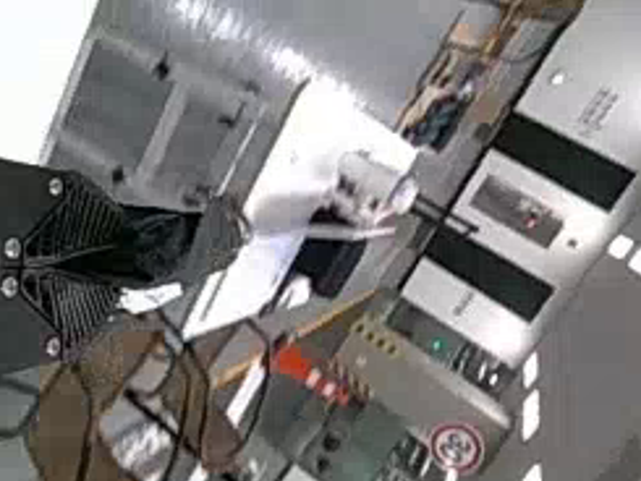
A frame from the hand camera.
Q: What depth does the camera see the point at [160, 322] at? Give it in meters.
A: 1.73
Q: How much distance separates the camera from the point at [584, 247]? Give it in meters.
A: 9.56
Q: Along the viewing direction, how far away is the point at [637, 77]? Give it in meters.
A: 9.17
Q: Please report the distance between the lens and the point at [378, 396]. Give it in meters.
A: 8.25
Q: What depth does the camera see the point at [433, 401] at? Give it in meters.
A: 8.02
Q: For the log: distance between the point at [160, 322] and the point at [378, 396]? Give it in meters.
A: 6.96
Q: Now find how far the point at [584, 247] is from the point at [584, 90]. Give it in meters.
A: 2.57
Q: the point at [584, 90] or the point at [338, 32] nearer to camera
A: point at [338, 32]
